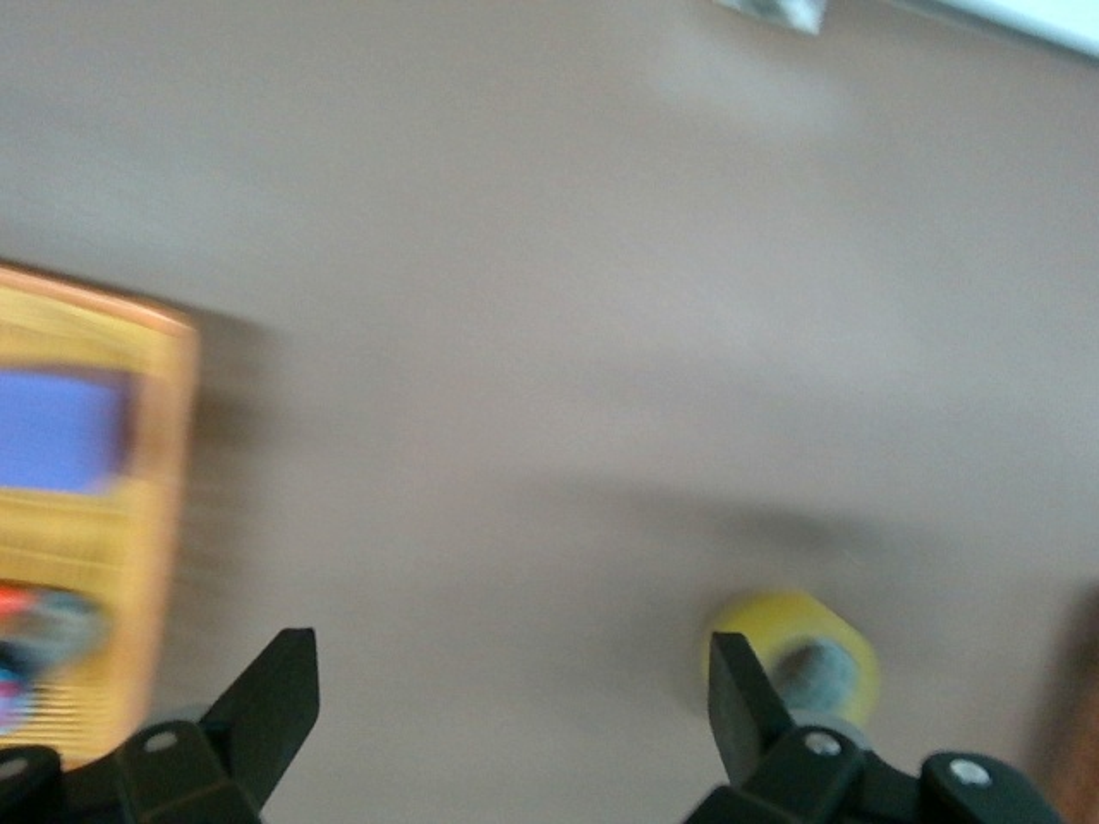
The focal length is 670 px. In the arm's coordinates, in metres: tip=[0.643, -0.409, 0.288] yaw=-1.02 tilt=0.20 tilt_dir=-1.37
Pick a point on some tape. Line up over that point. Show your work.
Tape: pixel (818, 661)
Where the gripper would land: (457, 446)
Gap right in the image ≈ 0.251 m
Gap up in the image ≈ -0.166 m
Image right, in the arm's axes = (cos(yaw), sin(yaw)) = (cos(-1.02), sin(-1.02)) = (0.523, -0.852)
Image up, in the arm's axes = (-sin(yaw), cos(yaw)) = (0.852, 0.523)
Move = gap right * image right + gap up * image up = 0.251 * (0.523, -0.852) + (-0.166) * (0.852, 0.523) = (-0.010, -0.301) m
Goal = tip + move = (0.643, -0.409) + (-0.010, -0.301) = (0.633, -0.710) m
Distance to move = sqrt((-0.010)^2 + (-0.301)^2) = 0.301 m
Lined up before the move (within 0.02 m)? 0.301 >= 0.02, so no
